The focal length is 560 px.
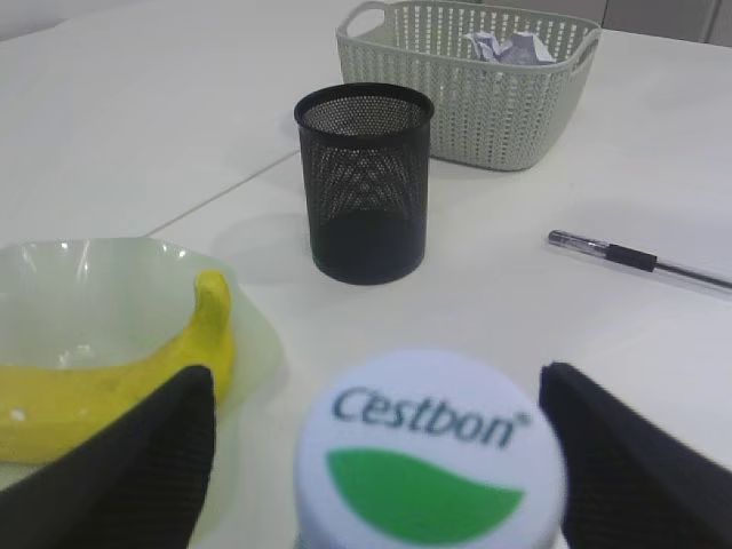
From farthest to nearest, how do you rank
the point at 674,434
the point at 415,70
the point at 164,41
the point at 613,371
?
1. the point at 164,41
2. the point at 415,70
3. the point at 613,371
4. the point at 674,434

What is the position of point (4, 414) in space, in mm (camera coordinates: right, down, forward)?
(-156, 68, 244)

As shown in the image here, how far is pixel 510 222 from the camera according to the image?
1.341 feet

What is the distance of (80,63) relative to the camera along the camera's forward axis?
0.695 metres

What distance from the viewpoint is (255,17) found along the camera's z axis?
2.773 ft

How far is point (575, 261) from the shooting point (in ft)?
1.221

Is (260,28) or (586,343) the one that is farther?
(260,28)

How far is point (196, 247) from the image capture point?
388 millimetres

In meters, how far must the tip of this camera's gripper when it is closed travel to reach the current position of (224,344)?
0.140

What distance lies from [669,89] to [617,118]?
10.9 cm

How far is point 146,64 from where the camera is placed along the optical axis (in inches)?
27.11

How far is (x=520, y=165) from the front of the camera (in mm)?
464

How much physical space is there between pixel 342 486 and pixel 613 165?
47.4 centimetres

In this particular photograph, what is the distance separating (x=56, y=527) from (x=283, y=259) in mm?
314

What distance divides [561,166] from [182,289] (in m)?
0.326

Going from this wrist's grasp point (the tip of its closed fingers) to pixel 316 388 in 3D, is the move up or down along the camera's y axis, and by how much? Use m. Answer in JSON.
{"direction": "down", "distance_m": 0.037}

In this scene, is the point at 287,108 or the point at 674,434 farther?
the point at 287,108

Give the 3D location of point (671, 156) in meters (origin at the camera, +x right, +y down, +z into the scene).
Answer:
(0.262, -0.085, 0.487)

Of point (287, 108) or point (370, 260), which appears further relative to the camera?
point (287, 108)

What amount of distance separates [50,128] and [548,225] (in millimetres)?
468

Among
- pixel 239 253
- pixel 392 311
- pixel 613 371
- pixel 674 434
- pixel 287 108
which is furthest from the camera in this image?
pixel 287 108

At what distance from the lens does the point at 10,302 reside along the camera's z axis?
29.5 centimetres

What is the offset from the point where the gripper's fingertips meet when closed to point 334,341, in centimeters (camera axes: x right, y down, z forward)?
(-2.0, 1.7, 19.6)

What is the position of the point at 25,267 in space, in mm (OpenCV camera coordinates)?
(-181, 6, 302)

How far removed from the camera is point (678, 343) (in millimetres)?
313

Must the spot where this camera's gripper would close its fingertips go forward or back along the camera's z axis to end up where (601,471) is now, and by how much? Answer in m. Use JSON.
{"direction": "back", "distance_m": 0.029}

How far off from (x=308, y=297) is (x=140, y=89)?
40.9 centimetres
